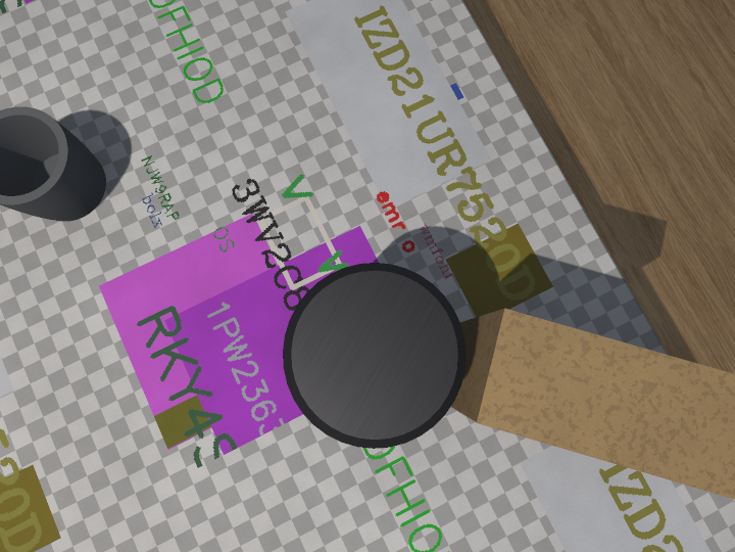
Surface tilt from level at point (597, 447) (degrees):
0
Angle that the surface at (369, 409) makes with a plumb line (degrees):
90
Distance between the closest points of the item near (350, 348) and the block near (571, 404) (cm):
0.7
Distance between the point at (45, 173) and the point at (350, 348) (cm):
24.9
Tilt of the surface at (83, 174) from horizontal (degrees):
87
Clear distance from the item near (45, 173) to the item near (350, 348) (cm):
15.5
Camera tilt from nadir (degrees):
9
